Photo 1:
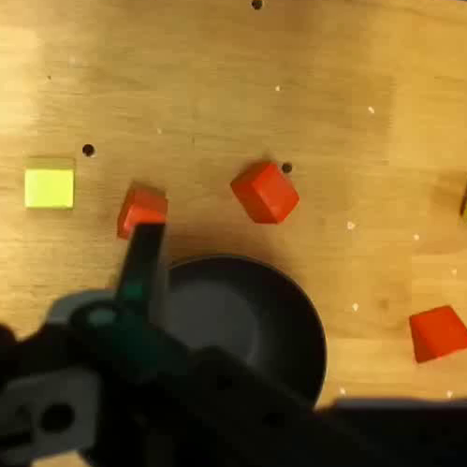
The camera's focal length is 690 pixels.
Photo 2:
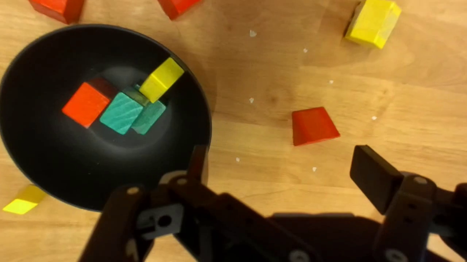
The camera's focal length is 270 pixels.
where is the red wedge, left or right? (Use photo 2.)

right

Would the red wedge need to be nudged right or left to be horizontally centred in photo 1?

left

